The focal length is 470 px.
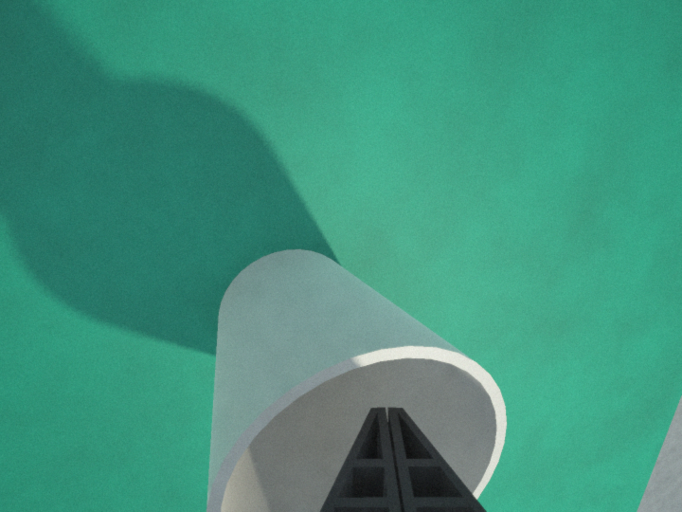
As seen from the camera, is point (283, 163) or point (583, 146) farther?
point (583, 146)

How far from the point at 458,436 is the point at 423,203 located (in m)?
0.09

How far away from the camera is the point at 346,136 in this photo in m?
0.16

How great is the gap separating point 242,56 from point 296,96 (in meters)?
0.02

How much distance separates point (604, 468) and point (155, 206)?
33.6 cm

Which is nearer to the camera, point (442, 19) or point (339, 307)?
point (339, 307)

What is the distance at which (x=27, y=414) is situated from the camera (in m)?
0.16

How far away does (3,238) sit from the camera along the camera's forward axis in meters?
0.14

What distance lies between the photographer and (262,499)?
13.3cm

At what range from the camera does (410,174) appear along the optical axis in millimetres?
177

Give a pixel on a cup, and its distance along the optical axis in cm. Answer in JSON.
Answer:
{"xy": [314, 340], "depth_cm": 10.5}

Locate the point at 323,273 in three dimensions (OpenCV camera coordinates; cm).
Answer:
(-0.5, 0.5, 14.6)

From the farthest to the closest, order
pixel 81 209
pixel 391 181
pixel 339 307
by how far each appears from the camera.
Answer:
pixel 391 181, pixel 81 209, pixel 339 307

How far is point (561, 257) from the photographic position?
22.3cm

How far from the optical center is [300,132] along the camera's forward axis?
157mm

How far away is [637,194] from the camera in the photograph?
0.734 ft

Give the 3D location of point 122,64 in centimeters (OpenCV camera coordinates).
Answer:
(-6.2, -5.4, 13.2)

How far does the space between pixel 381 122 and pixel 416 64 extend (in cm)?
2.3
